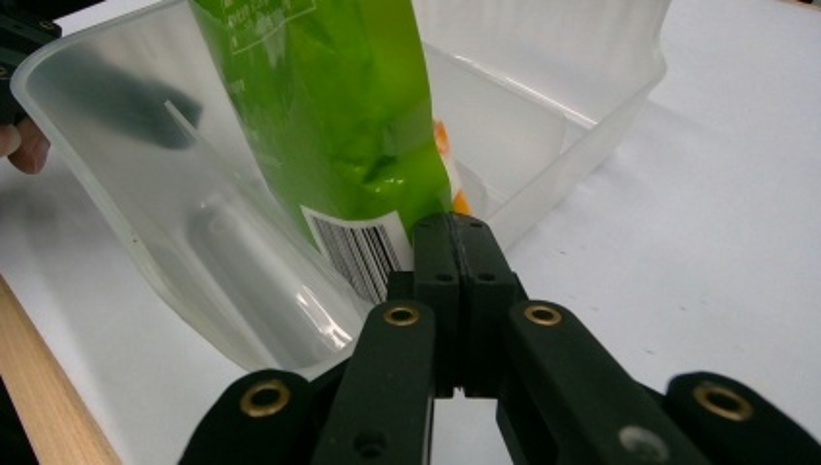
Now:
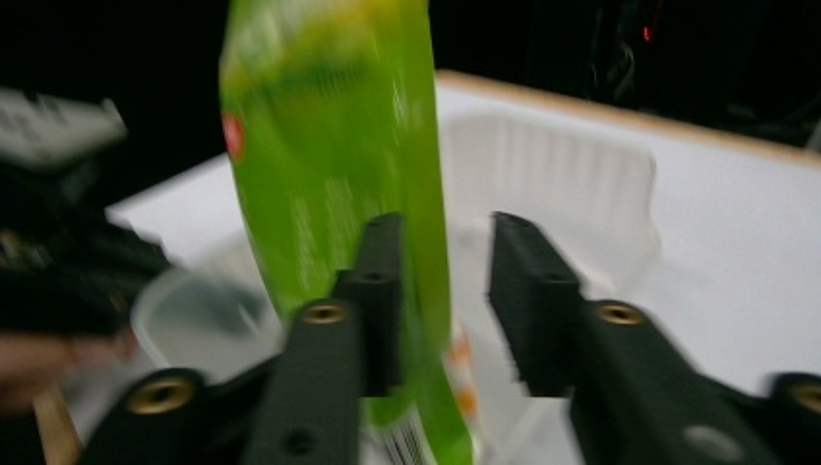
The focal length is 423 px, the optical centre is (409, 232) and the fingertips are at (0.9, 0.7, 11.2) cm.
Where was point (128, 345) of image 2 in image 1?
[29, 142]
